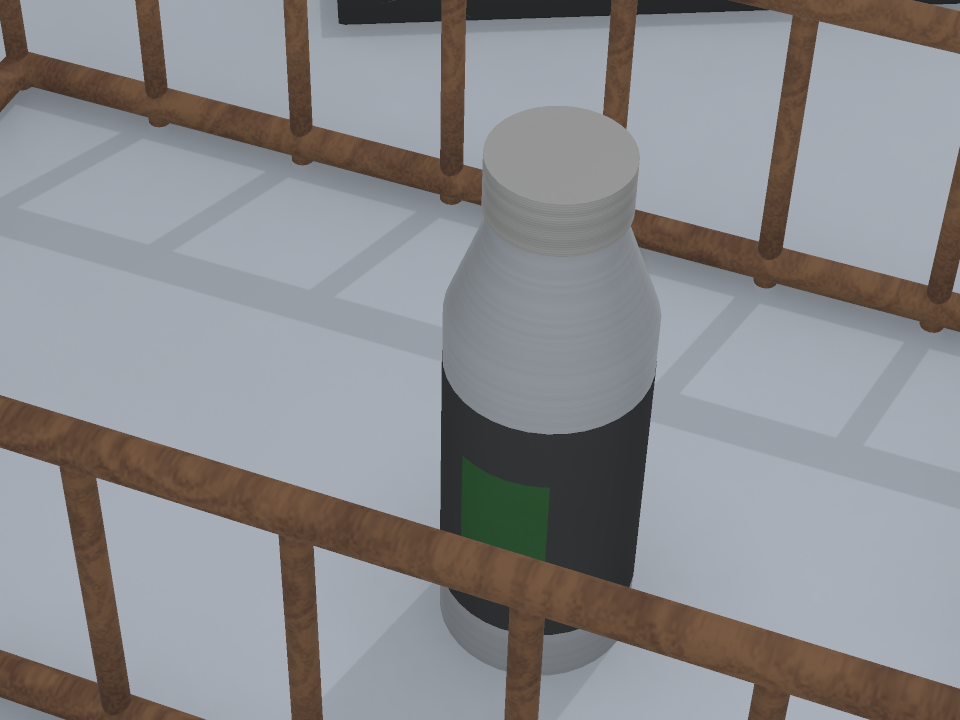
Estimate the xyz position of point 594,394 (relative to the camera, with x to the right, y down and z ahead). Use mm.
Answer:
(23, 7, 419)

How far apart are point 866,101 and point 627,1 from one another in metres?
0.134

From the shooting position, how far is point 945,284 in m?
0.552

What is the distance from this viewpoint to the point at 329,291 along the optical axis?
1.875 ft

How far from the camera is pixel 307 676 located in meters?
0.421

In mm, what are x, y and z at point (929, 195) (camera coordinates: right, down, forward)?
(129, -47, 605)

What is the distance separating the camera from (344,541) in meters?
0.384

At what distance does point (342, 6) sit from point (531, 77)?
64mm

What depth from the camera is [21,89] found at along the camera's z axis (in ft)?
2.073

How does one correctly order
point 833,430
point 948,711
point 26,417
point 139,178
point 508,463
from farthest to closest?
point 139,178 → point 833,430 → point 508,463 → point 26,417 → point 948,711

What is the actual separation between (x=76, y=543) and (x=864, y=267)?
256mm

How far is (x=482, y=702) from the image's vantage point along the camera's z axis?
47.5 cm

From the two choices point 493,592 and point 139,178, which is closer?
point 493,592

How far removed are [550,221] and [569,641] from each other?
0.119m

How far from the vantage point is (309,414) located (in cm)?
53.8

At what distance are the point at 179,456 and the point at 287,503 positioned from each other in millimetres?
24

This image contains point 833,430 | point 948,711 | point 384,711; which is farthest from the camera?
point 833,430

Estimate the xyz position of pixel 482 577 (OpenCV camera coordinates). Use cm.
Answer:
(0.0, 3.9, 37.7)

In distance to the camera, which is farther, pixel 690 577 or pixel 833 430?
pixel 833 430

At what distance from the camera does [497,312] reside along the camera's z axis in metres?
0.413

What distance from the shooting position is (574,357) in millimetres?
413

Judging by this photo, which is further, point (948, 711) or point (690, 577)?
point (690, 577)

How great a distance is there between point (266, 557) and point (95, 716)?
0.063 m
